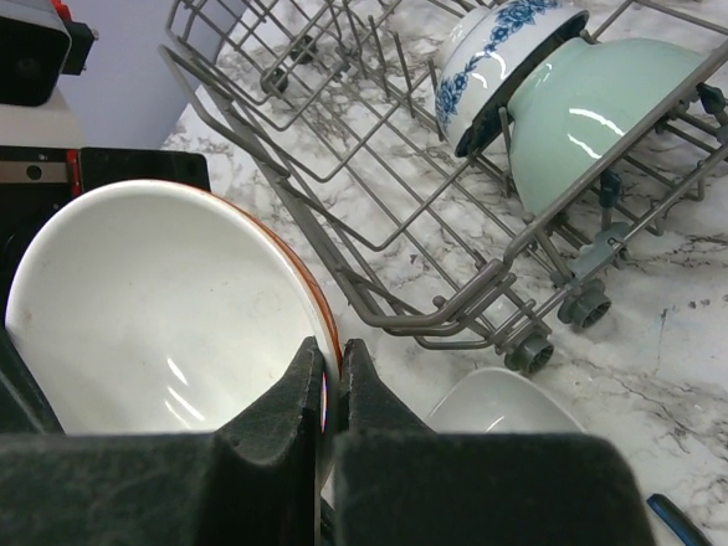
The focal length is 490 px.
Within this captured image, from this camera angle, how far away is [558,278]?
0.909ft

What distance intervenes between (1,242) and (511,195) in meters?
0.340

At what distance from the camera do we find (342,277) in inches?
10.18

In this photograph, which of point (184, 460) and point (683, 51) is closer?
point (184, 460)

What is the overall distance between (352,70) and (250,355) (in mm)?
475

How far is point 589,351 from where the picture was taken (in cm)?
32.5

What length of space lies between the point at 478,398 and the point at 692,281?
15.5cm

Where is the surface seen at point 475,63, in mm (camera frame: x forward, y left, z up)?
(294, -67, 125)

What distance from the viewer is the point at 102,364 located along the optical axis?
0.173m

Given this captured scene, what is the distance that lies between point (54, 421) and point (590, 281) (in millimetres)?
292

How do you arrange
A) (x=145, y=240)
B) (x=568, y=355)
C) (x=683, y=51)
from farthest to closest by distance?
(x=568, y=355) > (x=683, y=51) > (x=145, y=240)

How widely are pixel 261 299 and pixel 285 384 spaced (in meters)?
0.067

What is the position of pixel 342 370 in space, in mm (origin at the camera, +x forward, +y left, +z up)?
(113, 5, -23)

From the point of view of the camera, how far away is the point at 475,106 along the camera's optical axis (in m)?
0.297

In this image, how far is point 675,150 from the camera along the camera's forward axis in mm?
342

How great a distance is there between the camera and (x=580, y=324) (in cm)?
31.2

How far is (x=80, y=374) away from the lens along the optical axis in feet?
0.555

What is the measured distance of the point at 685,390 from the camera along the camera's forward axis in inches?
11.38

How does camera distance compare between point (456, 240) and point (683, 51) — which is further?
point (456, 240)

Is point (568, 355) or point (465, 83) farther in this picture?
point (568, 355)

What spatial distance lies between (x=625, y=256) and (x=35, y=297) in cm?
33.6

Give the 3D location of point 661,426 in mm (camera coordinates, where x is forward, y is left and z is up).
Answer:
(289, -179, -92)

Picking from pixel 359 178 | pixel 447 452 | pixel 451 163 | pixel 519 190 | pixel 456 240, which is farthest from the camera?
pixel 359 178
